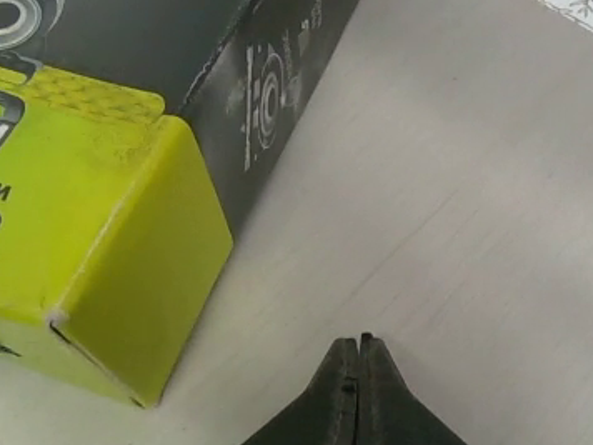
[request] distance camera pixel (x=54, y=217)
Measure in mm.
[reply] Maybe 118 millimetres.
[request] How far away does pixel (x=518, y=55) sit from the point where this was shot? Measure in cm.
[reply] Somewhere near 19.7 centimetres.
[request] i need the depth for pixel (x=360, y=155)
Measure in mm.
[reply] Close to 183 millimetres.
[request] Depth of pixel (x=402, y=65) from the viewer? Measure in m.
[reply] Roughly 0.199 metres from the viewpoint.
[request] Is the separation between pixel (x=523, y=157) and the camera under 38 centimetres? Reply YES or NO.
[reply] YES
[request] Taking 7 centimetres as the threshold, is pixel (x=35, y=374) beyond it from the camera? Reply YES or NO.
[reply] YES
